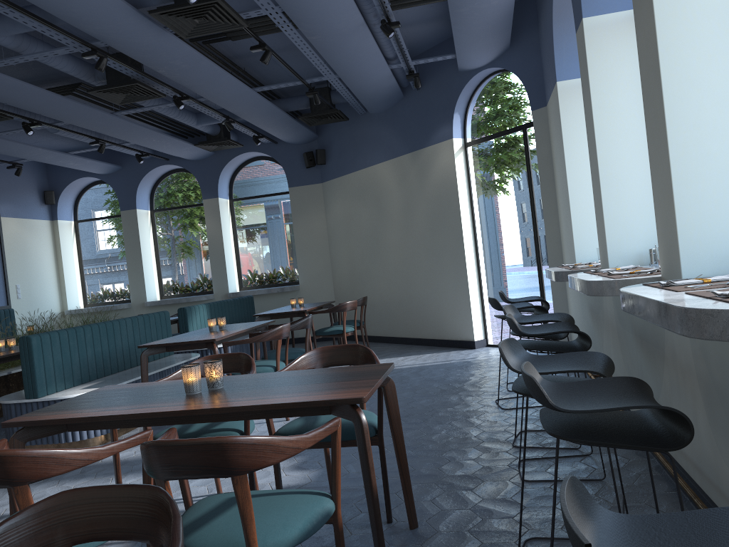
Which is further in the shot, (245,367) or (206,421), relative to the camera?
(245,367)

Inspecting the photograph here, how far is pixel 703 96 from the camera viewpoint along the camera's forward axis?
261 cm

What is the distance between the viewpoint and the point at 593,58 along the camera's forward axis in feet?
13.8

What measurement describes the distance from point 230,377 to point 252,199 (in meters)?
8.85

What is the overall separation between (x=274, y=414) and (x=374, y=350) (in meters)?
6.62

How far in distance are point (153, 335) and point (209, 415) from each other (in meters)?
4.58

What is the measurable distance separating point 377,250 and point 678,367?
6.88 m

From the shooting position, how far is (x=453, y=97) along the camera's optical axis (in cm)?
789

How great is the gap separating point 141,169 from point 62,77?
3.67m

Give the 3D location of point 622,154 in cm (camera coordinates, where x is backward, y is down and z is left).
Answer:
(-419, -79, -171)

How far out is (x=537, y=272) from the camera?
23.9 ft

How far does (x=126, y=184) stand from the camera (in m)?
11.4

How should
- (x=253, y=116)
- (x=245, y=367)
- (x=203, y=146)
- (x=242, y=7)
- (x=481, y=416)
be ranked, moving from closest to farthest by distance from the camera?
(x=245, y=367), (x=481, y=416), (x=242, y=7), (x=253, y=116), (x=203, y=146)

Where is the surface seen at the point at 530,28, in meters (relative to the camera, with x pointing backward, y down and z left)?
(-6.81, -2.64, -1.79)

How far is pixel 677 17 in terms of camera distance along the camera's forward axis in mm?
2617

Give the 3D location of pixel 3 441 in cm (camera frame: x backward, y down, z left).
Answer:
(-232, 62, 132)

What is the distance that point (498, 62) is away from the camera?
7.22 m

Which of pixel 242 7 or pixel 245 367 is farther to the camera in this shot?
pixel 242 7

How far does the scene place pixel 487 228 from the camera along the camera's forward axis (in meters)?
7.93

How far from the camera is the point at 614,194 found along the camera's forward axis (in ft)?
13.8

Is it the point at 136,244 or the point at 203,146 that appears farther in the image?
the point at 136,244

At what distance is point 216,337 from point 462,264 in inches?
151

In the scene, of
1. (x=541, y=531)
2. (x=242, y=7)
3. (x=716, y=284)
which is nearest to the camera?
(x=716, y=284)
